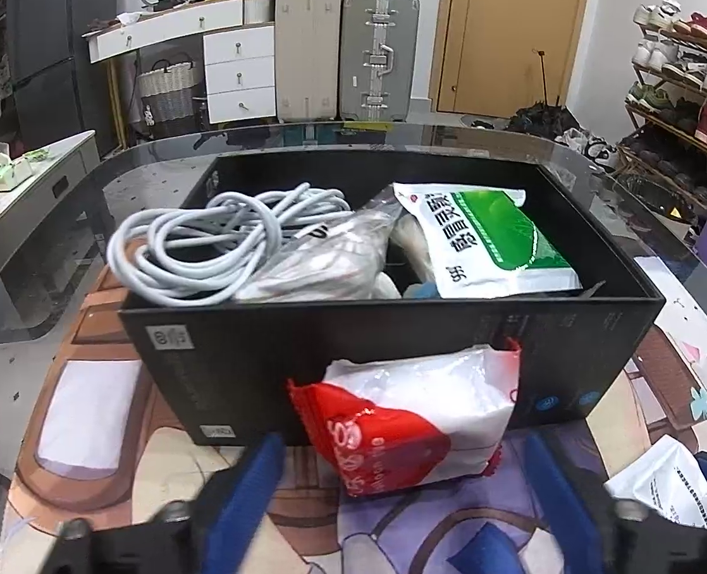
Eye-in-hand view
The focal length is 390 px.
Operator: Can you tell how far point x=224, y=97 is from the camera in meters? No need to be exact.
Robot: Point x=224, y=97 lies at roughly 1.7 m from the camera.
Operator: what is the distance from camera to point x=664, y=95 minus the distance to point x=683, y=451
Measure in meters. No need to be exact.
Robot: Measured from the camera, point x=664, y=95 sits behind point x=683, y=451 by 1.0 m.
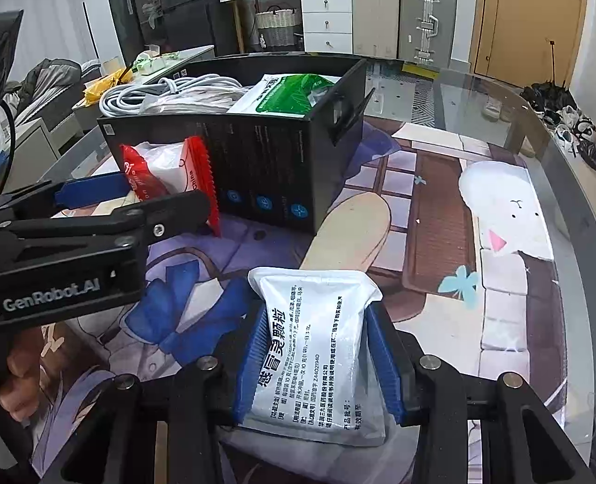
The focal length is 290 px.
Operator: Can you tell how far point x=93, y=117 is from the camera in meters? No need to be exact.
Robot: Point x=93, y=117 lies at roughly 1.0 m from the camera.
